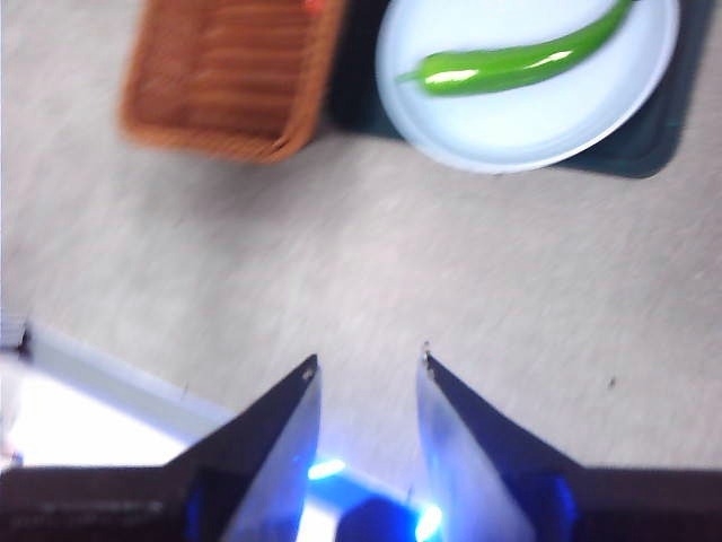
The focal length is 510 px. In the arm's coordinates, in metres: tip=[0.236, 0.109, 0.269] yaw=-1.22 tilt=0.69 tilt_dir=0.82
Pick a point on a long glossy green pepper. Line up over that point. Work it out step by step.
Long glossy green pepper: pixel (452, 72)
Where the gripper would land: (496, 392)
Gap right in the picture ~ -0.015 m
Gap up in the picture ~ 0.225 m
Picture right, in the arm's axes = (cos(yaw), sin(yaw)) = (cos(-1.22), sin(-1.22)) = (0.344, -0.939)
Picture up, in the arm's axes = (-sin(yaw), cos(yaw)) = (0.939, 0.344)
Move = gap right * picture right + gap up * picture up = -0.015 * (0.344, -0.939) + 0.225 * (0.939, 0.344) = (0.206, 0.091) m
Goal = tip + move = (0.236, 0.109) + (0.206, 0.091) = (0.442, 0.200) m
Distance to move = sqrt(0.206**2 + 0.091**2) = 0.225 m
Lined up before moving (within 0.02 m)? 0.225 >= 0.02, so no
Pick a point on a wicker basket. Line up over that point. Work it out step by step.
Wicker basket: pixel (229, 73)
Where the gripper would land: (496, 392)
Gap right in the picture ~ -0.227 m
Gap up in the picture ~ 0.287 m
Picture right, in the arm's axes = (cos(yaw), sin(yaw)) = (cos(-1.22), sin(-1.22)) = (0.344, -0.939)
Picture up, in the arm's axes = (-sin(yaw), cos(yaw)) = (0.939, 0.344)
Move = gap right * picture right + gap up * picture up = -0.227 * (0.344, -0.939) + 0.287 * (0.939, 0.344) = (0.191, 0.312) m
Goal = tip + move = (0.236, 0.109) + (0.191, 0.312) = (0.427, 0.421) m
Distance to move = sqrt(0.191**2 + 0.312**2) = 0.366 m
Lined up before moving (within 0.02 m)? 0.366 >= 0.02, so no
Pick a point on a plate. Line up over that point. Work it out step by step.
Plate: pixel (533, 127)
Where the gripper would land: (496, 392)
Gap right in the picture ~ 0.037 m
Gap up in the picture ~ 0.189 m
Picture right, in the arm's axes = (cos(yaw), sin(yaw)) = (cos(-1.22), sin(-1.22)) = (0.344, -0.939)
Picture up, in the arm's axes = (-sin(yaw), cos(yaw)) = (0.939, 0.344)
Move = gap right * picture right + gap up * picture up = 0.037 * (0.344, -0.939) + 0.189 * (0.939, 0.344) = (0.190, 0.030) m
Goal = tip + move = (0.236, 0.109) + (0.190, 0.030) = (0.426, 0.139) m
Distance to move = sqrt(0.190**2 + 0.030**2) = 0.192 m
Lined up before moving (within 0.02 m)? 0.192 >= 0.02, so no
